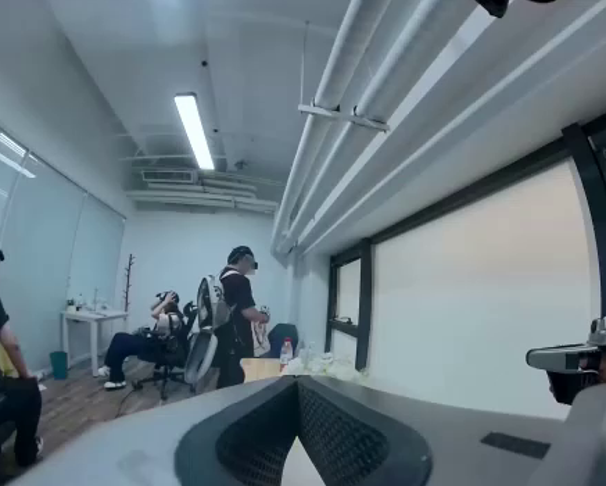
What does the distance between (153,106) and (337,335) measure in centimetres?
359.8

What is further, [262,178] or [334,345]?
[262,178]

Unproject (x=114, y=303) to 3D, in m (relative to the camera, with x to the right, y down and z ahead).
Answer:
(-3.222, 0.931, 2.708)

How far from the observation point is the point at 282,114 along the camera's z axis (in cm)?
228.9

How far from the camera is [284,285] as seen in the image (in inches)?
139.22

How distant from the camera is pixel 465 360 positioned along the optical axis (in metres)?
0.831

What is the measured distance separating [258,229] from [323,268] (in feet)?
5.103

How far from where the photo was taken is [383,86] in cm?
73.6

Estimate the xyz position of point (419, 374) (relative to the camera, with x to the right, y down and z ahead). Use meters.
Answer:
(0.767, 0.817, 1.098)

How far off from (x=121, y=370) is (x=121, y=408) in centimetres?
53.6

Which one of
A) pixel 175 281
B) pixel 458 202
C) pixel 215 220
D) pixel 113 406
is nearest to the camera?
pixel 458 202

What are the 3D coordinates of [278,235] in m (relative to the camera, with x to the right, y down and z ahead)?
(-0.326, -0.104, 2.756)

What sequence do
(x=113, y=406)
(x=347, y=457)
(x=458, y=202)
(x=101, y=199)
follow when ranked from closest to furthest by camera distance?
(x=347, y=457)
(x=458, y=202)
(x=113, y=406)
(x=101, y=199)

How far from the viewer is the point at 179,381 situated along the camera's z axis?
76.02 inches

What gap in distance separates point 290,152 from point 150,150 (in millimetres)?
2203

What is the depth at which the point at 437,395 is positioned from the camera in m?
0.914

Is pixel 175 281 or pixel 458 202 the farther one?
pixel 175 281

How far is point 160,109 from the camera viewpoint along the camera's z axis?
2.097 m

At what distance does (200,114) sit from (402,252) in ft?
7.171

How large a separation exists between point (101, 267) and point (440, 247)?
4.150 meters

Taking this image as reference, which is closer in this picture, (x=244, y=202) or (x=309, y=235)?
(x=309, y=235)

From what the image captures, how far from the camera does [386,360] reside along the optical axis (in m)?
1.446

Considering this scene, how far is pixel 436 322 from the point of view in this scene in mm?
1093
